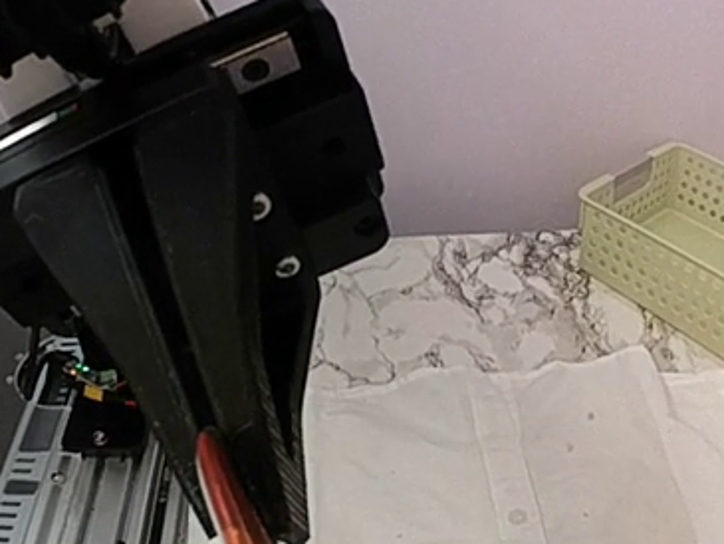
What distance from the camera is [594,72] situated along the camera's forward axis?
0.665 m

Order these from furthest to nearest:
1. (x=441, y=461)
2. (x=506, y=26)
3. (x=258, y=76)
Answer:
(x=506, y=26) → (x=441, y=461) → (x=258, y=76)

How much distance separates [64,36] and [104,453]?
1.473 feet

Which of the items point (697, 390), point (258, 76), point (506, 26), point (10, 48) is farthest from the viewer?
point (506, 26)

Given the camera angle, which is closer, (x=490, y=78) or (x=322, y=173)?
(x=322, y=173)

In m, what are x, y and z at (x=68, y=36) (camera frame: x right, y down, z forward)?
(-0.048, -0.040, 0.101)

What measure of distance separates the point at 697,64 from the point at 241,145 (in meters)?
0.703

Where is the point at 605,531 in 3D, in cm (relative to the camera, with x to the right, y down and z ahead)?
(16.8, 17.1, 41.5)

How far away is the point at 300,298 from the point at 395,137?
22.31 inches

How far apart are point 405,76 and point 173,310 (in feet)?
1.919

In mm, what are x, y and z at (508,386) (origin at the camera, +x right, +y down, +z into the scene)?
(118, 90, 527)

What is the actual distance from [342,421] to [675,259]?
1.051 feet

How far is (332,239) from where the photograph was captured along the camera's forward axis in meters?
0.162

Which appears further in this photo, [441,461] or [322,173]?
[441,461]

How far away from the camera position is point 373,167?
0.159 meters

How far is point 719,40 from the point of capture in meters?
0.647

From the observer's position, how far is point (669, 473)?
452mm

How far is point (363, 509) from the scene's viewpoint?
432 millimetres

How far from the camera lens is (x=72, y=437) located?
490mm

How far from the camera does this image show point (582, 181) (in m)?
0.743

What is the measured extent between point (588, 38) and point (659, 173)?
0.174 m

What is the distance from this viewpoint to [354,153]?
155 millimetres

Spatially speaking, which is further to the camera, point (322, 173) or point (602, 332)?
point (602, 332)
